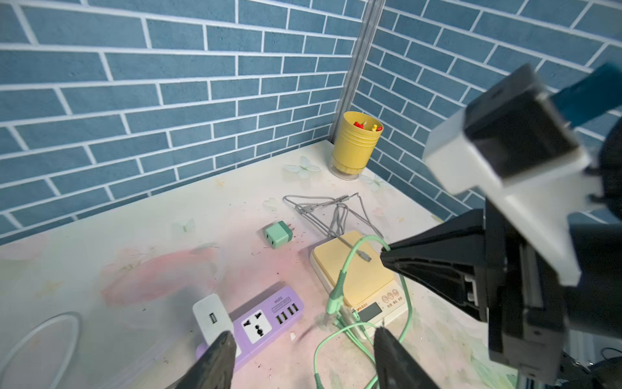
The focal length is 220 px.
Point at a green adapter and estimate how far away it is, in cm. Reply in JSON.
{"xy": [277, 234], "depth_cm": 44.2}
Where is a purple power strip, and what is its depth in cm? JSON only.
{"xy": [277, 312], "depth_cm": 33.5}
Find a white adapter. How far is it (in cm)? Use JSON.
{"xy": [214, 322], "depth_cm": 26.0}
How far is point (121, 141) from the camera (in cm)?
39.2
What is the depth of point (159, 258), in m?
0.38
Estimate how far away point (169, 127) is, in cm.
43.5
